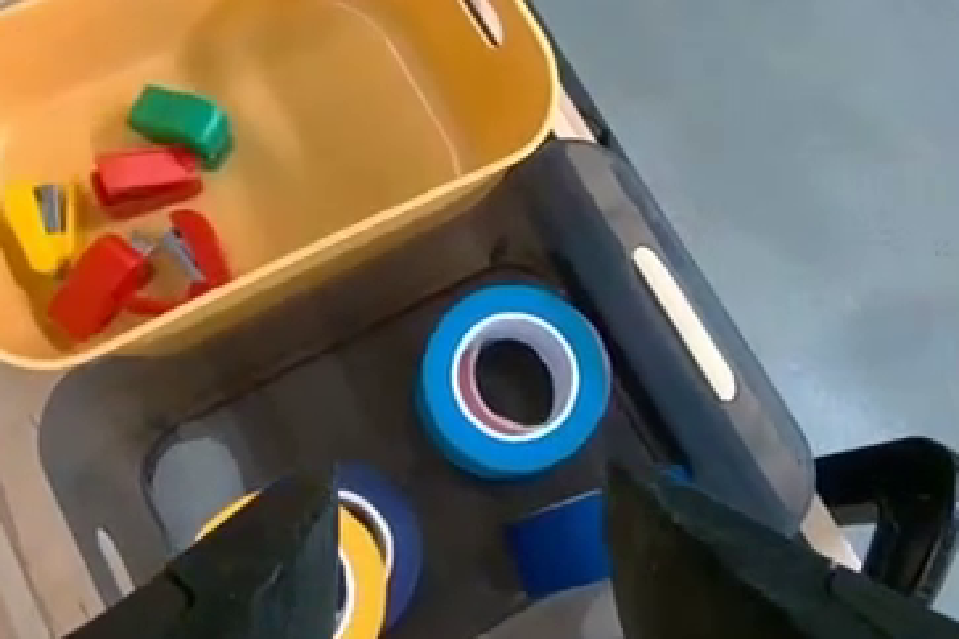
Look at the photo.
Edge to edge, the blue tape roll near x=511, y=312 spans 0.061m.
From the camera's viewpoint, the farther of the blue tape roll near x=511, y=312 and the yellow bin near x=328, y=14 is the yellow bin.
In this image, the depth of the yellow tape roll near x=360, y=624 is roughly 0.252m.
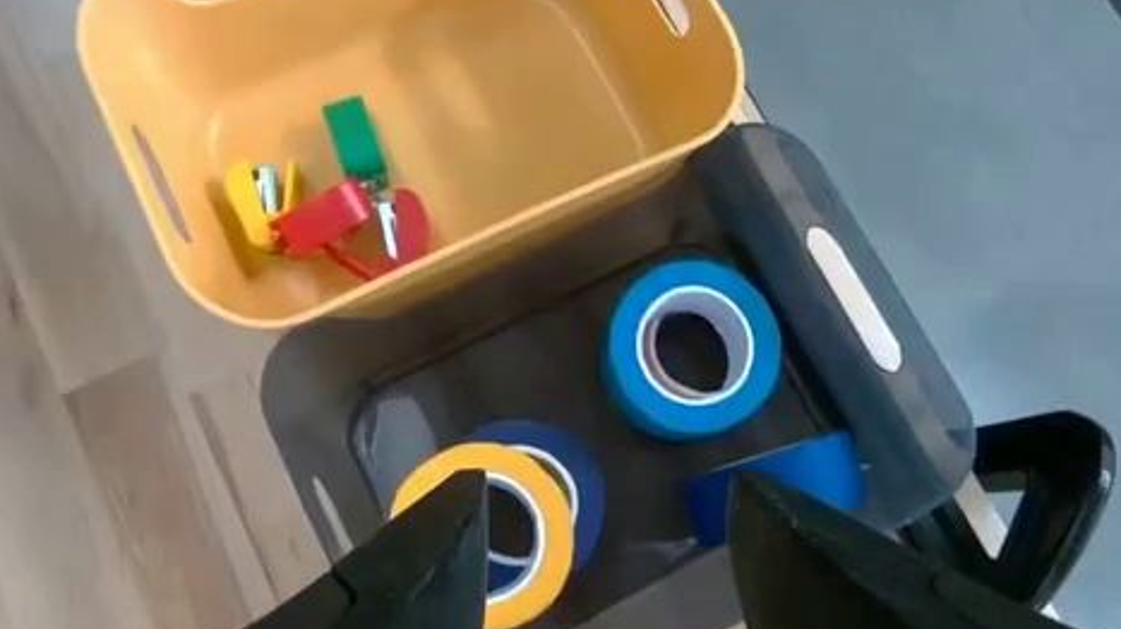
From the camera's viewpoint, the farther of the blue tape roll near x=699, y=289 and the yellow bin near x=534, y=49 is the yellow bin.
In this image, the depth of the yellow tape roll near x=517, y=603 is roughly 0.248m.
